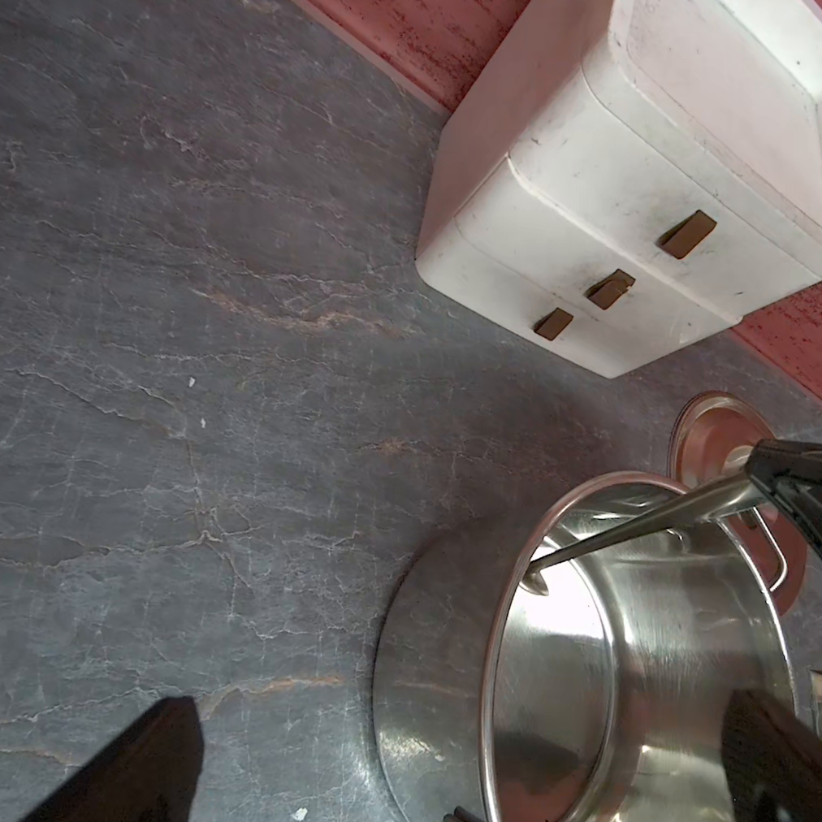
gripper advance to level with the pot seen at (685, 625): 0.269 m
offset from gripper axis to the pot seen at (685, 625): Right: 0.186 m / down: 0.269 m
